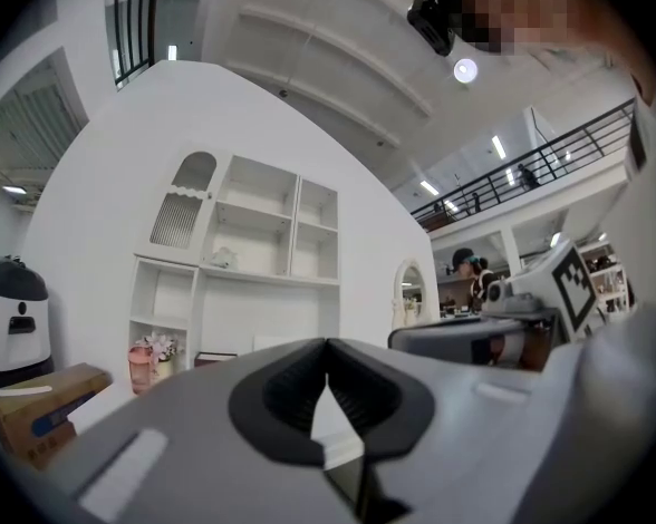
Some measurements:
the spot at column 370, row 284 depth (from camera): 5 feet.
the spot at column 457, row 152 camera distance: 12 feet.
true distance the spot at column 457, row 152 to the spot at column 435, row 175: 3 feet.
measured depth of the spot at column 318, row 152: 5 feet.
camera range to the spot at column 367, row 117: 12 feet.
